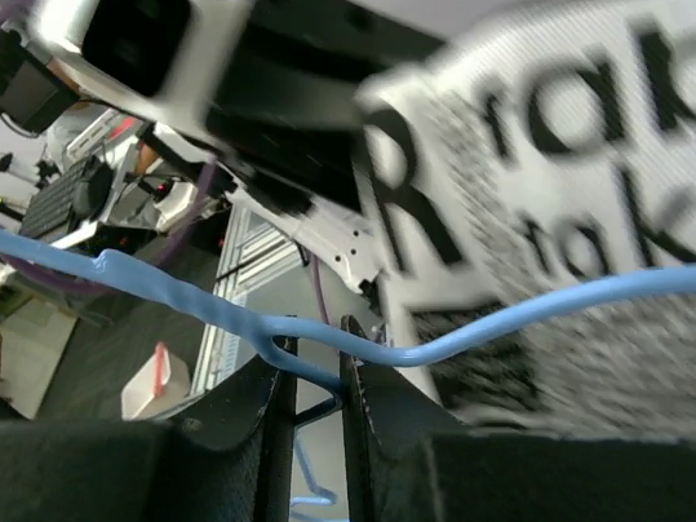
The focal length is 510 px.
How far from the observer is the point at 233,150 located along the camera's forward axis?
7.37 inches

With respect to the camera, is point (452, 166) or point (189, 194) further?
point (189, 194)

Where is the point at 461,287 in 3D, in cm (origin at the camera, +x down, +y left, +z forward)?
(0.8, -3.3, 14.9)

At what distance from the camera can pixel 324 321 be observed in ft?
2.753

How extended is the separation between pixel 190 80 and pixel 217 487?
16.6 centimetres

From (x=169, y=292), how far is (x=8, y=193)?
12.770 feet

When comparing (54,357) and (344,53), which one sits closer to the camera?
(344,53)

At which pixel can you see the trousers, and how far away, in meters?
[589,185], 0.120 meters

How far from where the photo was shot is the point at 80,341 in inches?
152.20

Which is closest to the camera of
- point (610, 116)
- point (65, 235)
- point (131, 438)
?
point (131, 438)

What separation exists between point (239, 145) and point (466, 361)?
10.8 centimetres

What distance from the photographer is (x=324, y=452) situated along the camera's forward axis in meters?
0.688

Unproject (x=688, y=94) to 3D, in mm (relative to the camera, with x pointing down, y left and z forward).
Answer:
(-35, -71, 106)

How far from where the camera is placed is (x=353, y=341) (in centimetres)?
10.7

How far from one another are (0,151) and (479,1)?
11.450ft

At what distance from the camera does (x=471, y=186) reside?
0.137m

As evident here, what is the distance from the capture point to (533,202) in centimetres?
12.9

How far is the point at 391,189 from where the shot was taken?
150mm
